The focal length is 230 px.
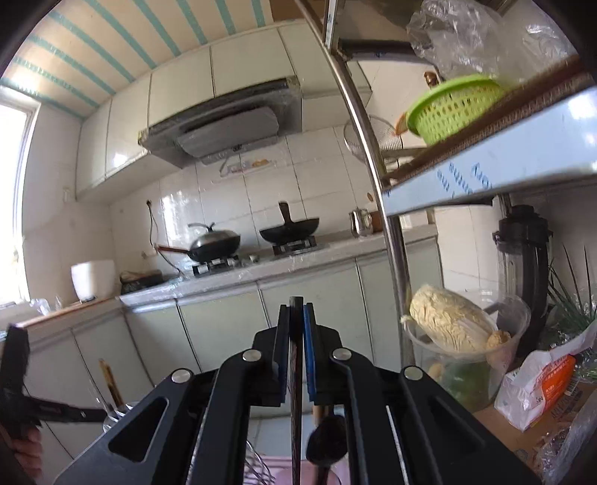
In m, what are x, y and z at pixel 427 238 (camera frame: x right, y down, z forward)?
(0.542, -0.066, 0.852)

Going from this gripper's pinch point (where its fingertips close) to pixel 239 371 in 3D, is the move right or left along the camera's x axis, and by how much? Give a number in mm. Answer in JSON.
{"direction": "left", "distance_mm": 21}

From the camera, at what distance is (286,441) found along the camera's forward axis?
770 mm

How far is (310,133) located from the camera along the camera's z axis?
1383 millimetres

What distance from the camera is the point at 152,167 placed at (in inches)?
47.17

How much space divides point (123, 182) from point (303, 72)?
1.35 m

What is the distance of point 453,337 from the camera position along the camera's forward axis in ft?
1.00

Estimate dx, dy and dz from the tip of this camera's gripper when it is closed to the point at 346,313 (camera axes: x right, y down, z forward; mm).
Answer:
(190, 198, 751)

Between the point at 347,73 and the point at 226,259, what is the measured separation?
1.07 metres

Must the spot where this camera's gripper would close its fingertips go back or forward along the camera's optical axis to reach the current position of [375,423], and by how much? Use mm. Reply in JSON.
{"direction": "back", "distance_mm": 83}

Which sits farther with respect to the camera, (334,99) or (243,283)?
(334,99)

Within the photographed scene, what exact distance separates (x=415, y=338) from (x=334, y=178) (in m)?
1.23

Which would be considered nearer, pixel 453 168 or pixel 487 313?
pixel 453 168

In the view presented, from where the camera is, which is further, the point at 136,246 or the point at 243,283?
the point at 136,246

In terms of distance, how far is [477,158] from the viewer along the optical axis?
13.6 cm

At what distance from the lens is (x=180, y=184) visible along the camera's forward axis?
1424mm

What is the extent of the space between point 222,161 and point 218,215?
375 millimetres

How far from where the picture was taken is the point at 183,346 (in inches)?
35.95

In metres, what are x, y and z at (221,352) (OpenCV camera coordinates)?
(-0.334, 0.430, 0.908)

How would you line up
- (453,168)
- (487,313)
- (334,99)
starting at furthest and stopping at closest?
(334,99) → (487,313) → (453,168)

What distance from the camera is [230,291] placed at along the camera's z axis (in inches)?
35.03

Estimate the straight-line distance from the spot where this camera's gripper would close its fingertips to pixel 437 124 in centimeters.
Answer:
28.1

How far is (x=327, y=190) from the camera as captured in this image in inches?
55.32

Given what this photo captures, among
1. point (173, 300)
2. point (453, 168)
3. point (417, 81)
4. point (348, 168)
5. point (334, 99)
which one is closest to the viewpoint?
point (453, 168)

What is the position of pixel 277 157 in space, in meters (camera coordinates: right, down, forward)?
(-0.136, -0.632, 1.399)

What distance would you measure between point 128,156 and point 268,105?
0.89m

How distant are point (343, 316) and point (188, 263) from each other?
113.0 cm
